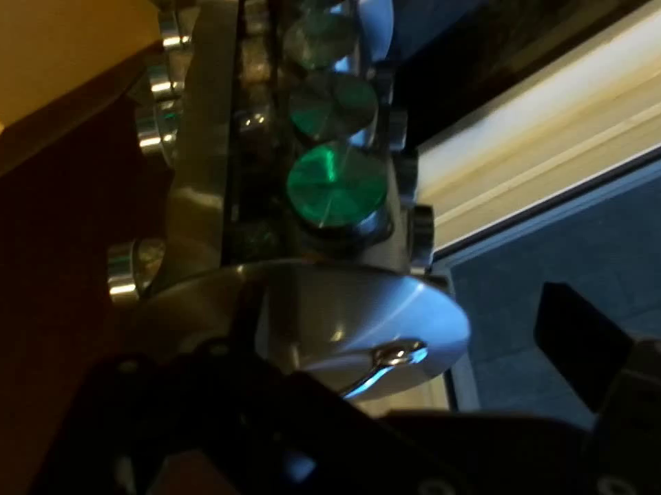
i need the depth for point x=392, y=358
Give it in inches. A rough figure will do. 7 in
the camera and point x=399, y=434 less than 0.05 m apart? no
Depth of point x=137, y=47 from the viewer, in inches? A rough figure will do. 16 in
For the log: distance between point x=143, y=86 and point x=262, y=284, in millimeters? 446 mm
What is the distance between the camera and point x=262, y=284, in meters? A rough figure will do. 0.15 m
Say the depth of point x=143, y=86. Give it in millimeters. 518 mm
